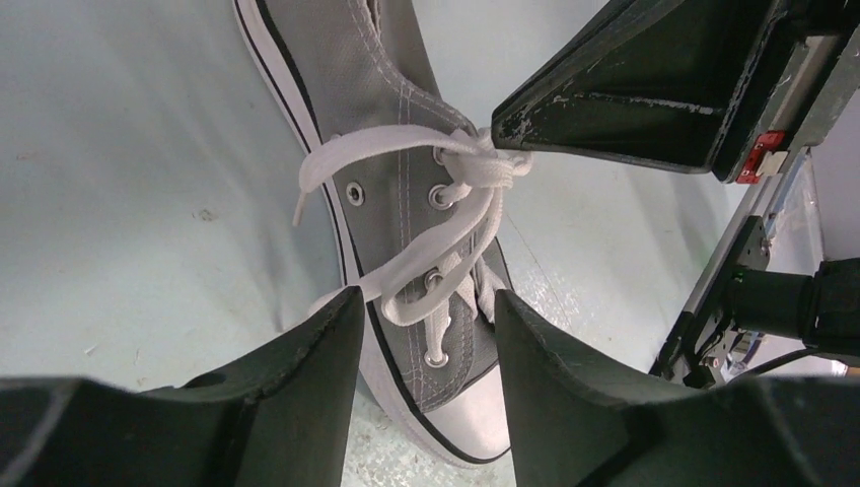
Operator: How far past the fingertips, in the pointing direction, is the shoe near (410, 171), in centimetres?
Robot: About 3 centimetres along the axis.
